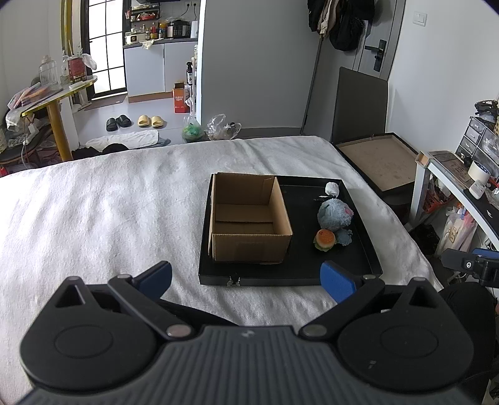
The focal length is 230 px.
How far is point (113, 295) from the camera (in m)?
0.078
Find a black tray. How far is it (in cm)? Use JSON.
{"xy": [368, 249], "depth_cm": 49.2}
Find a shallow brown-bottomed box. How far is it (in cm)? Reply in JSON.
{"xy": [377, 162], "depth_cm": 82.9}
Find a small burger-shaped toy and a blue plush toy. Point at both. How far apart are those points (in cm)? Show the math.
Small burger-shaped toy: at (325, 240), depth ≈ 48.9 cm
Blue plush toy: at (334, 215), depth ≈ 49.9 cm
Difference across the image ≈ 6.0 cm
Depth difference = 49.9 - 48.9 = 1.0 cm
Total distance = √(difference across the image² + depth difference²) = √(6.0² + 1.0²) = 6.1 cm
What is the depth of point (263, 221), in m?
0.535
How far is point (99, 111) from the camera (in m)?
2.120
